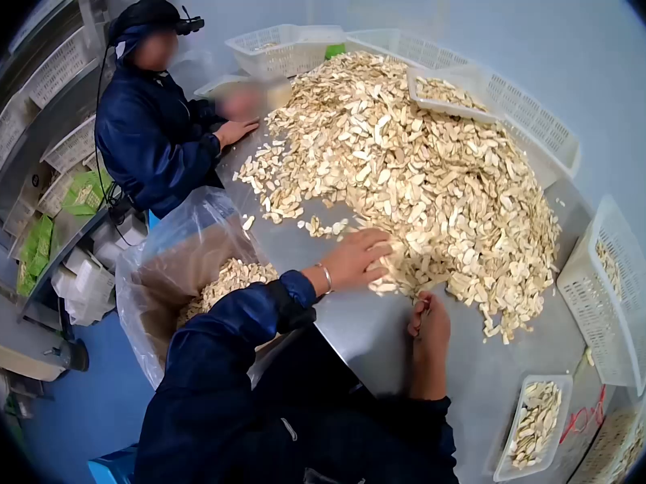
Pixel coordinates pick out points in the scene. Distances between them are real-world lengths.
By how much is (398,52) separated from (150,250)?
1.428 m

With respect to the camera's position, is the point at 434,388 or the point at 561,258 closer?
the point at 434,388

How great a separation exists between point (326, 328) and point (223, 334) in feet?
0.677

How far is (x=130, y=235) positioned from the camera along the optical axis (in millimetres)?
1075

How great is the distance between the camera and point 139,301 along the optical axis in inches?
21.70

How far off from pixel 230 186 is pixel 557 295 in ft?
3.157

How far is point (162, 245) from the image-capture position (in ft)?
2.070

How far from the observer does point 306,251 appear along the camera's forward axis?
53.8 centimetres

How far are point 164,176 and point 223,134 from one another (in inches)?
9.43

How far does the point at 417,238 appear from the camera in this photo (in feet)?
1.658

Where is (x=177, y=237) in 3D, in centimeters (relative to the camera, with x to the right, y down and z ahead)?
(-45.7, -1.4, 67.9)

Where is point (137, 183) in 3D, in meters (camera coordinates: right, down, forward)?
(-0.563, -0.172, 0.578)

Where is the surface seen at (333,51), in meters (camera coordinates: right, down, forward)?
(0.042, -0.984, 0.999)

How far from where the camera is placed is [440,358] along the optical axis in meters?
0.343

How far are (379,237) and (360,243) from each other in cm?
5.9

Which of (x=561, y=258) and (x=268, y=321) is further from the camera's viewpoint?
(x=561, y=258)

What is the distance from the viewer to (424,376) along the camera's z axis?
34.0cm

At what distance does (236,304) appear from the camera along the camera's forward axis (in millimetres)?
349

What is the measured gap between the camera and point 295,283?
40.5cm

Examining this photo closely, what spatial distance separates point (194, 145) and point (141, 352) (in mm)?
578
